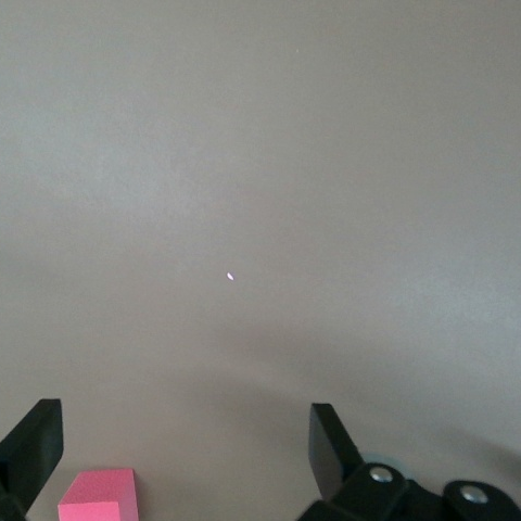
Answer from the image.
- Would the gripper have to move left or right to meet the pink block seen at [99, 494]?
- left
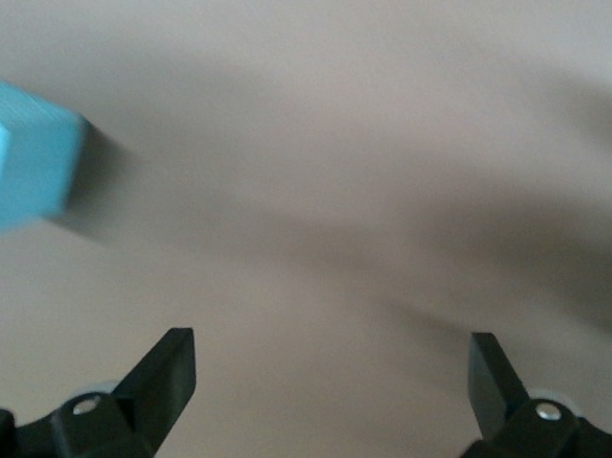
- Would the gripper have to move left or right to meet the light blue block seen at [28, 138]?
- left
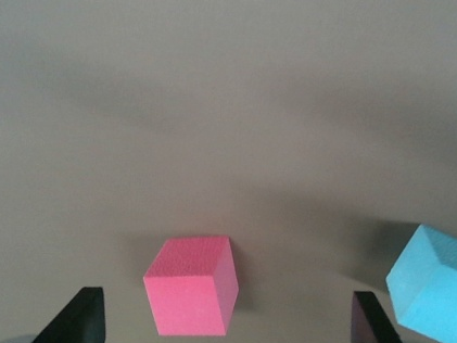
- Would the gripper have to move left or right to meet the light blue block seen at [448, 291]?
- right
